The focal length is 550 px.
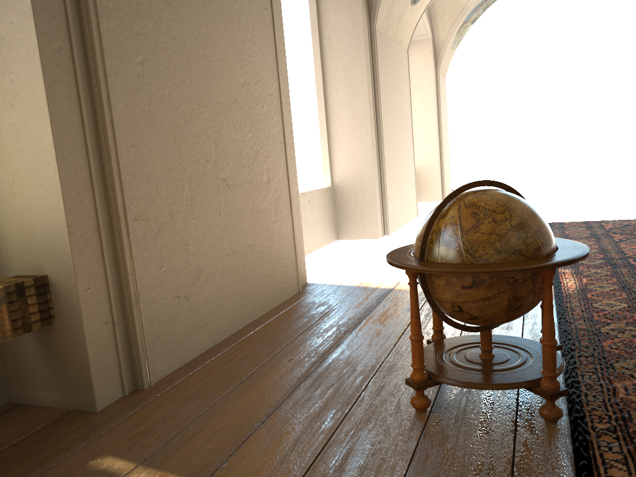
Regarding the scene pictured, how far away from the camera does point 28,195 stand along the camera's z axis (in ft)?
12.7

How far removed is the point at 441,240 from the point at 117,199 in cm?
241

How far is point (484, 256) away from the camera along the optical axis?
3233mm

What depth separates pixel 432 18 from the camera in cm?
1733

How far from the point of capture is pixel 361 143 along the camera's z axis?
433 inches

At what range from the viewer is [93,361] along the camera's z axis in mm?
3996

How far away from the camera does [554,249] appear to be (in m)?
3.39

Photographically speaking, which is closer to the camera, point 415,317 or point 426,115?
point 415,317

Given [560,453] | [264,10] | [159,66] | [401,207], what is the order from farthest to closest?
[401,207]
[264,10]
[159,66]
[560,453]

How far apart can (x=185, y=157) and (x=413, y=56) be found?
14694 mm

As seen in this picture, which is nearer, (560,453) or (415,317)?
(560,453)

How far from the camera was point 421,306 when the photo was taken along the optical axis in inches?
237

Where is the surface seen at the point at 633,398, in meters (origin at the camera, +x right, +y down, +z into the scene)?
(1.97, 0.93, 3.44)

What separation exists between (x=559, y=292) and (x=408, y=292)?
1.67 metres

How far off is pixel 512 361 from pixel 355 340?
171 centimetres

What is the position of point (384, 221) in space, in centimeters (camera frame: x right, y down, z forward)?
(139, -59, 1154)

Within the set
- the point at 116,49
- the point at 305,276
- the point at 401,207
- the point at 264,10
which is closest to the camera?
the point at 116,49

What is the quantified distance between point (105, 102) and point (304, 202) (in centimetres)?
606

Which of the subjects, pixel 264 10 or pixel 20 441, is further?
pixel 264 10

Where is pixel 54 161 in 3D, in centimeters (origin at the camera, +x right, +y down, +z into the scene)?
(-179, -60, 374)

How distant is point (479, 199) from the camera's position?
134 inches

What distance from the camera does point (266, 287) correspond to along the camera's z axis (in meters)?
6.36

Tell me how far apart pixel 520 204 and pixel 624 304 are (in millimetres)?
2772
